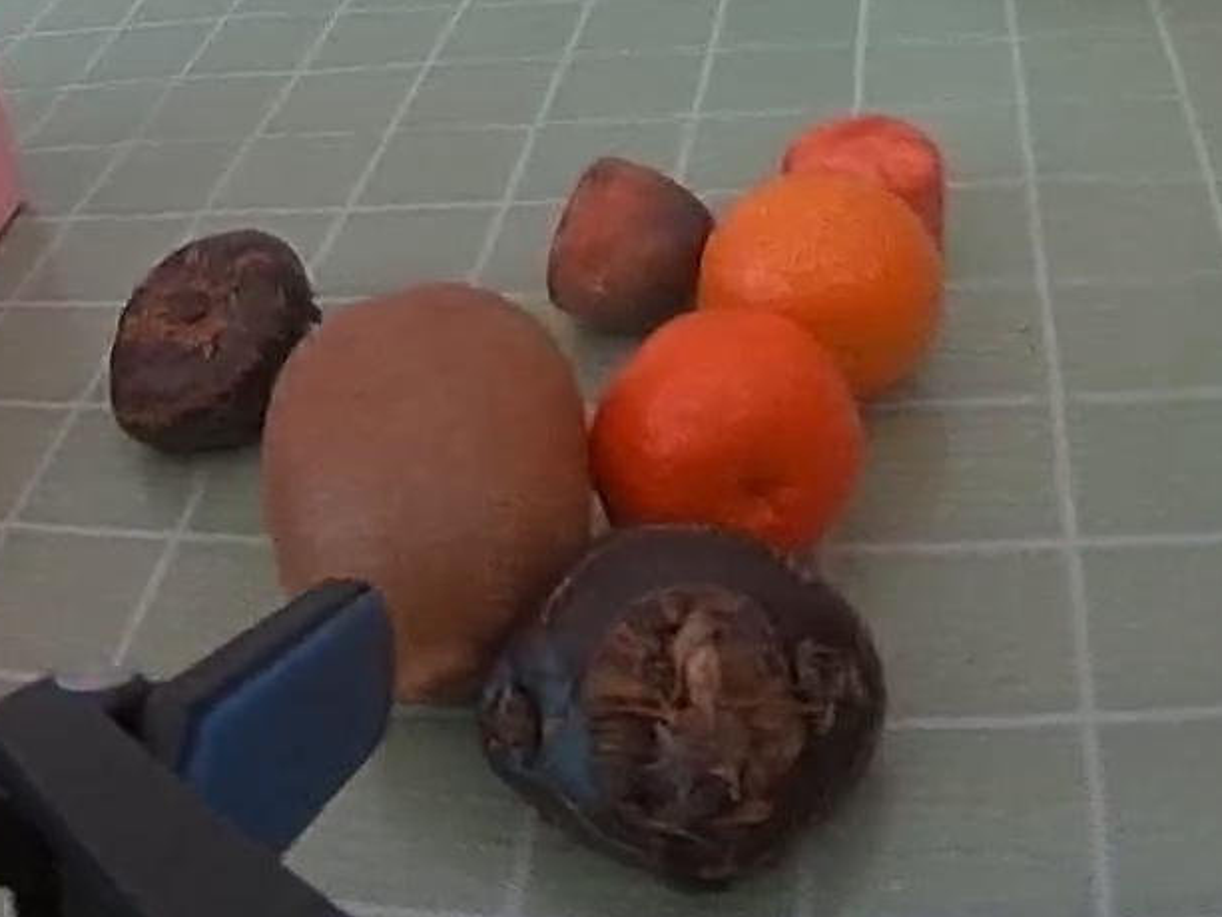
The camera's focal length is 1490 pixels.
From the camera's viewpoint, would 'go right of the kiwi' be a good hint for finding the dark wrinkled fruit at (688, 702)?
yes
Counting the kiwi and the dark wrinkled fruit at (688, 702), how many lie further left in the image than the dark wrinkled fruit at (688, 702): one or none?
one
